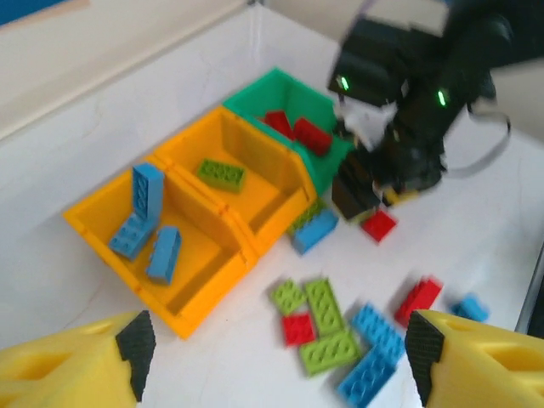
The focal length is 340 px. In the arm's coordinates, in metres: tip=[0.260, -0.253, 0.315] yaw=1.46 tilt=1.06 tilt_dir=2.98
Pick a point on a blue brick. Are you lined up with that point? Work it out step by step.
Blue brick: at (372, 326)
Spot straight below the gripper: (253, 405)
Gap right in the picture ≈ 0.129 m
Gap up in the picture ≈ 0.076 m
Picture right, in the arm's axes = (cos(yaw), sin(yaw)) = (cos(1.46), sin(1.46)) = (0.111, 0.994)
Picture up, in the arm's axes = (-sin(yaw), cos(yaw)) = (-0.994, 0.111)
Move = gap right × picture right + gap up × picture up = 0.129 × (0.111, 0.994) + 0.076 × (-0.994, 0.111) = (-0.061, 0.137) m
New position = tip + move = (0.260, -0.253) + (-0.061, 0.137) = (0.199, -0.116) m
Length of the move = √((-0.061)² + 0.137²) = 0.150 m
Lined up (within 0.02 m)? 0.150 ≥ 0.02, so no
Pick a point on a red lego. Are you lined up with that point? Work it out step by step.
Red lego: at (423, 295)
Spot straight below the gripper: (253, 405)
Gap right in the picture ≈ 0.193 m
Gap up in the picture ≈ 0.109 m
Picture right, in the arm's axes = (cos(yaw), sin(yaw)) = (cos(1.46), sin(1.46)) = (0.111, 0.994)
Picture up, in the arm's axes = (-sin(yaw), cos(yaw)) = (-0.994, 0.111)
Move = gap right × picture right + gap up × picture up = 0.193 × (0.111, 0.994) + 0.109 × (-0.994, 0.111) = (-0.087, 0.204) m
New position = tip + move = (0.260, -0.253) + (-0.087, 0.204) = (0.173, -0.049) m
Length of the move = √((-0.087)² + 0.204²) = 0.222 m
Lined up (within 0.02 m)? 0.222 ≥ 0.02, so no
